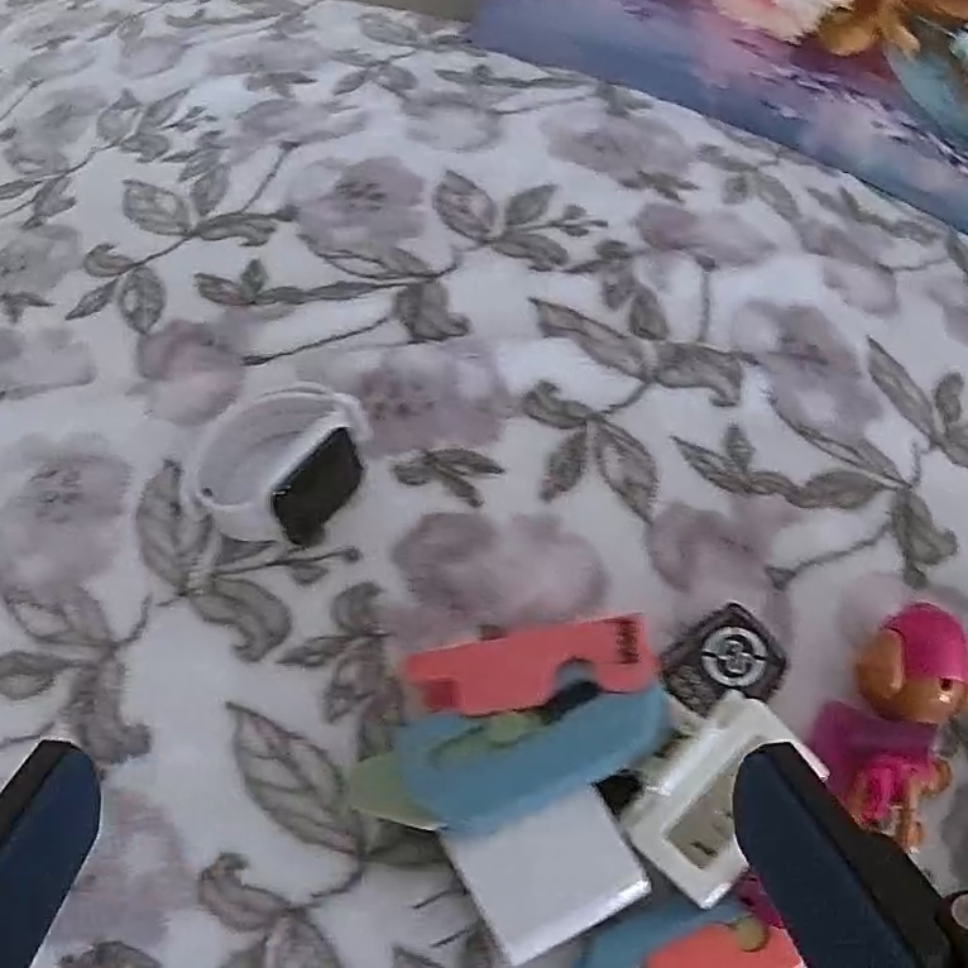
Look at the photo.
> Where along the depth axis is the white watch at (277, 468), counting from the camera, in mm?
234 millimeters
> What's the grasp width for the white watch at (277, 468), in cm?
5.8 centimeters
